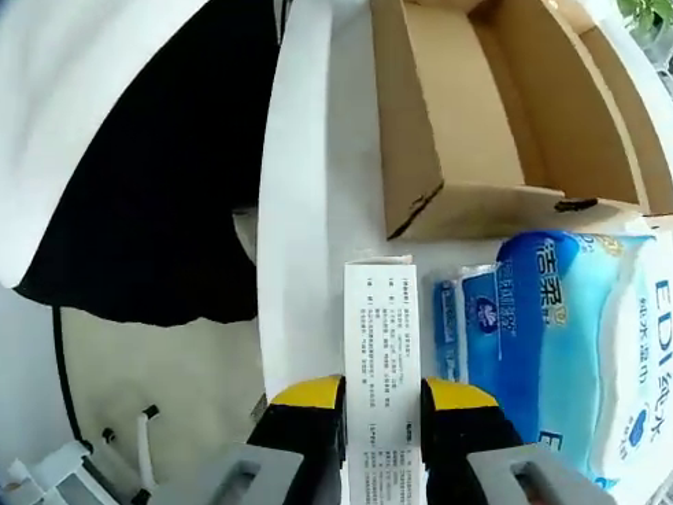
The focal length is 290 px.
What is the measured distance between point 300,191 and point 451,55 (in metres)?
0.21

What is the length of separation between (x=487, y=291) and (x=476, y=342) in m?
0.03

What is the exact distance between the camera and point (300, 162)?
190 mm

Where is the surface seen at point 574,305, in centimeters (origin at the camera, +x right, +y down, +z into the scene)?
(7.7, 1.8, 7.0)

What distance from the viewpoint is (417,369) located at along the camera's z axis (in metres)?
0.10

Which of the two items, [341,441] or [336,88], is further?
[336,88]

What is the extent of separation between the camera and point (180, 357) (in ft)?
2.81

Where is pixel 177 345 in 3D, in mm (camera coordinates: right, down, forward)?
(-562, 316, 862)

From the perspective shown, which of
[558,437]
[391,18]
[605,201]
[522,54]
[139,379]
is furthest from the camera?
[139,379]

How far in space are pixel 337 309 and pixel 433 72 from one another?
21.9 cm

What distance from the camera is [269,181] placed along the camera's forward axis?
0.19m

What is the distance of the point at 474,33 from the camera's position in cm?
23.1

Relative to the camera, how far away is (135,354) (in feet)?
2.75

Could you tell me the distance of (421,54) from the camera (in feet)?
0.71

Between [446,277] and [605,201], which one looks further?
[446,277]

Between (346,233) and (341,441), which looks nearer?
(341,441)

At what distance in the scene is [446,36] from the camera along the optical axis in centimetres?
22.6

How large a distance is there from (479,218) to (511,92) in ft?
0.62

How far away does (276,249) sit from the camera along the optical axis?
0.18 m

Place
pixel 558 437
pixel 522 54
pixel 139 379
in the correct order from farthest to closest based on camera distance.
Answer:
pixel 139 379 > pixel 522 54 > pixel 558 437

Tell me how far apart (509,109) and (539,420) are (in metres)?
0.26

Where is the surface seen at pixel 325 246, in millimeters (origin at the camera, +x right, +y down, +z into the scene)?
(-7, -4, 180)

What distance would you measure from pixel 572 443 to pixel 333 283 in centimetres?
15.2
